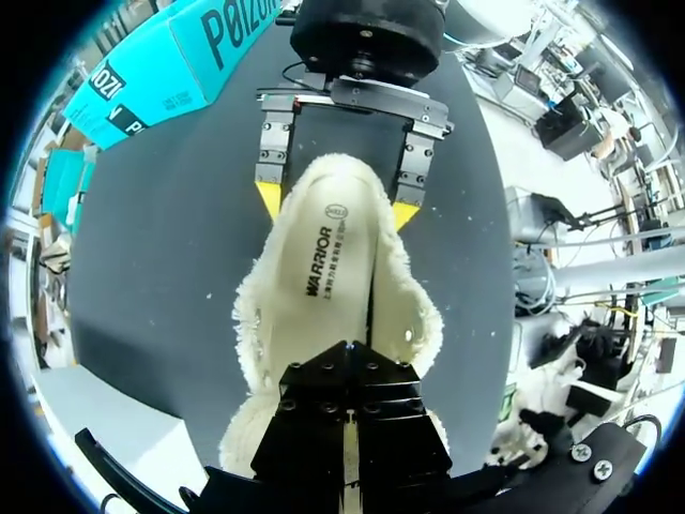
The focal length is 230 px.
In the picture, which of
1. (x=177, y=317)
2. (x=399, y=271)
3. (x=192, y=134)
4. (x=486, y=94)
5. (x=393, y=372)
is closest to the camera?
(x=393, y=372)

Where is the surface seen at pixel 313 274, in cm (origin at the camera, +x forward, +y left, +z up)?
(15.4, 2.4, -0.8)

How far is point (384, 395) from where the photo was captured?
2.75 inches

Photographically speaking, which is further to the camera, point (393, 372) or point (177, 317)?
point (177, 317)

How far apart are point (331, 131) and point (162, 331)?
0.895 ft

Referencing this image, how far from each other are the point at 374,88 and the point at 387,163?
0.345 ft

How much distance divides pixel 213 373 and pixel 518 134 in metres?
2.14

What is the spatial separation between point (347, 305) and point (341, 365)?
7.0 cm

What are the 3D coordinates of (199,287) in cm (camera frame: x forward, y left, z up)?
(17.6, 13.7, -2.2)

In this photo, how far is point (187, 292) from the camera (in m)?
0.17

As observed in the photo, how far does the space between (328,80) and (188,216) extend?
0.18 meters

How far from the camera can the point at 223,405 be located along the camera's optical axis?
0.533ft

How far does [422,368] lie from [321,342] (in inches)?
2.93

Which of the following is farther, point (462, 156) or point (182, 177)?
point (462, 156)

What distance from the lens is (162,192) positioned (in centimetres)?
18.2

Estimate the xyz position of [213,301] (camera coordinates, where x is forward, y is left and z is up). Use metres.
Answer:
(0.176, 0.121, -0.034)

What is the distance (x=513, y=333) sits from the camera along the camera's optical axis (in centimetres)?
20.2

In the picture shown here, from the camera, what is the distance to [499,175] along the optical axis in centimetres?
22.6

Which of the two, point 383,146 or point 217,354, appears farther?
point 383,146

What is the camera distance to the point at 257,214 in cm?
19.0

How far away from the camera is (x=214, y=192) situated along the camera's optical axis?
188 mm

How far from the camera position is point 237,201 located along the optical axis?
0.622ft

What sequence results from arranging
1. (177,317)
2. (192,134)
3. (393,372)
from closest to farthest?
(393,372), (177,317), (192,134)
